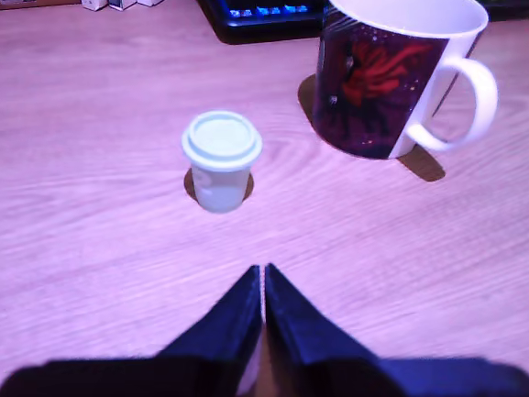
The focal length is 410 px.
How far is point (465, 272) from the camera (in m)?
0.192
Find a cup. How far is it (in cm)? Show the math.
Location: (400, 35)
Endpoints: (319, 60), (491, 75)
Size in pixels = sqrt((491 - 319)**2 + (75 - 60)**2) = 173 px
Actual size ~ 8.6 cm
Distance = focal length * actual size / size in pixels = 410 * 8.6 / 173 = 20.4 cm
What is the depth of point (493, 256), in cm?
19.9
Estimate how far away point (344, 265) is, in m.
0.190
